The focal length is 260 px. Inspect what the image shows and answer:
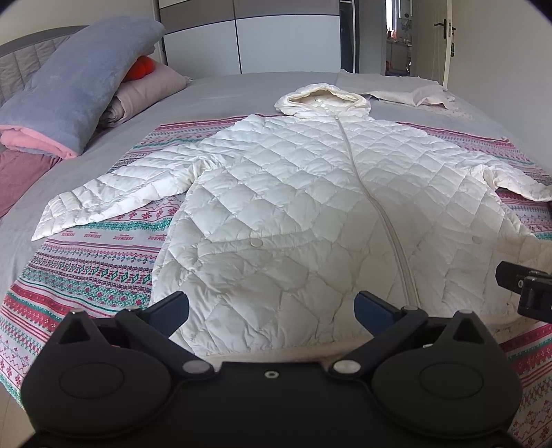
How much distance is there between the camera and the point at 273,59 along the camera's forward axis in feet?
6.214

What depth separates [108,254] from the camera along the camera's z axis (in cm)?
30.8

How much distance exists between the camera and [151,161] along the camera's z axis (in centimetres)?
45.4

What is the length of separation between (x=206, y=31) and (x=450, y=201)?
246.2 cm

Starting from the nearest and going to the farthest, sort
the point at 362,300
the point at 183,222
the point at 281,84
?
the point at 362,300 < the point at 183,222 < the point at 281,84

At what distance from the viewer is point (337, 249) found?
0.240m

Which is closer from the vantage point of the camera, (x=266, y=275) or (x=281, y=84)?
(x=266, y=275)

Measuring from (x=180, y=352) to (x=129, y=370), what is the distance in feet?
0.056

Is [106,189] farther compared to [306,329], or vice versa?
[106,189]

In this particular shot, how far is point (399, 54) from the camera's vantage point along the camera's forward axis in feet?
10.542

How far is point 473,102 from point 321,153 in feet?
6.241

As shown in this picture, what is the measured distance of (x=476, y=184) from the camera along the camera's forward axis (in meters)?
0.334

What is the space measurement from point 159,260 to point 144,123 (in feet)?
2.521

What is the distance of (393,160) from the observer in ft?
1.323

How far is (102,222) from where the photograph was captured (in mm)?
364

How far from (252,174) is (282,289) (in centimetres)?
21.4

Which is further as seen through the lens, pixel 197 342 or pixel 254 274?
pixel 254 274

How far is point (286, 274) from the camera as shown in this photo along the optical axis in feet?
0.728

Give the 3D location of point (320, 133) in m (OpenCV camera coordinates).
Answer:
(0.093, -0.187, 0.449)

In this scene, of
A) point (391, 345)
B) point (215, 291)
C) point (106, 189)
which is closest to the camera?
point (391, 345)

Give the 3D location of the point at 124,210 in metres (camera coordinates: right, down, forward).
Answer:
(-0.240, -0.038, 0.371)

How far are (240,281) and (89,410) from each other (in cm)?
18.3

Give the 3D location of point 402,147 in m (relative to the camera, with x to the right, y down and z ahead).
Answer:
(0.260, -0.170, 0.441)
